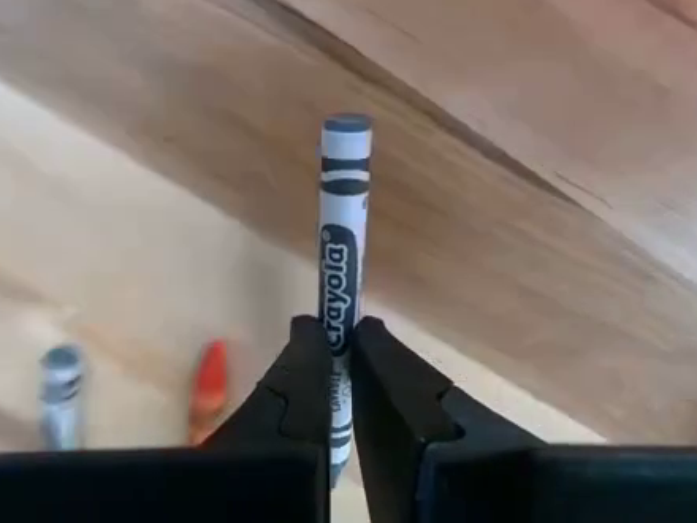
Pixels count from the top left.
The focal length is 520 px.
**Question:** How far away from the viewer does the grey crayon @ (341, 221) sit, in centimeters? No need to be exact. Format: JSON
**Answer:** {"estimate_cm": 9}

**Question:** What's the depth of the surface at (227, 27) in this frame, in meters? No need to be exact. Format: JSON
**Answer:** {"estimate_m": 0.10}

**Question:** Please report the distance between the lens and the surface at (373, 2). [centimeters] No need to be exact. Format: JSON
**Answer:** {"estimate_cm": 10}

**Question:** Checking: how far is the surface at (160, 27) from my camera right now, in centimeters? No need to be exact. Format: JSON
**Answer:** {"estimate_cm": 10}

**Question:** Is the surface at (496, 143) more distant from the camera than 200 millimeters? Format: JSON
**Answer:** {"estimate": false}

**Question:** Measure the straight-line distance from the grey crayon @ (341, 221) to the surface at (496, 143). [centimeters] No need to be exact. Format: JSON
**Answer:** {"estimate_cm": 4}

